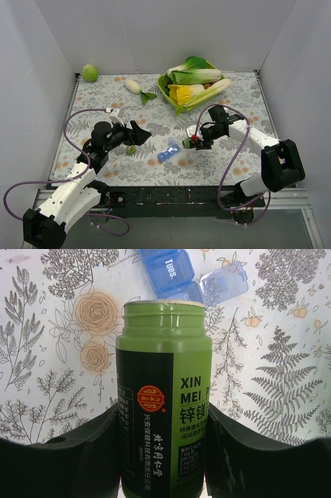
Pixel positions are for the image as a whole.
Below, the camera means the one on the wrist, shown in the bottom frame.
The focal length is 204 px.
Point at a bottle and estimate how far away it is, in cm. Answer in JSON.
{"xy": [163, 404], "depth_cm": 8.6}
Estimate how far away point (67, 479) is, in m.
0.030
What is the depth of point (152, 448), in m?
0.091
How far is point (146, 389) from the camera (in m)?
0.086
